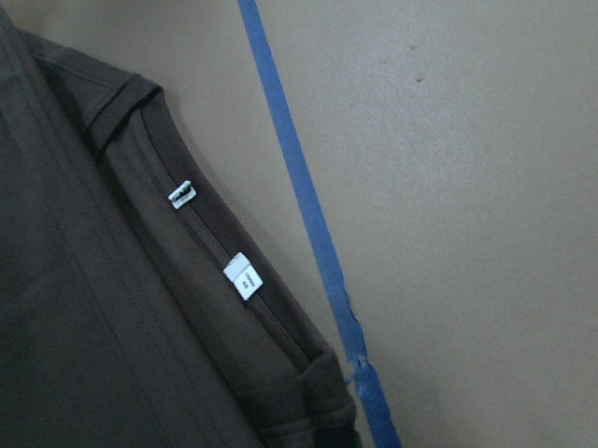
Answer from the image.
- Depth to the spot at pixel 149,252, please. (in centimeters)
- 20.9 cm
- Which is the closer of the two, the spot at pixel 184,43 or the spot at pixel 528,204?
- the spot at pixel 528,204
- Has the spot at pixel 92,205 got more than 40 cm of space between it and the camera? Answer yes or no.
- no
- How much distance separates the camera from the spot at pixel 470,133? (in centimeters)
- 21.4 cm
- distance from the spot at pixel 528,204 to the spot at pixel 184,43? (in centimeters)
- 20.6 cm
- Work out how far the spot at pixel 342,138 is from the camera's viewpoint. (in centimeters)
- 22.1 cm
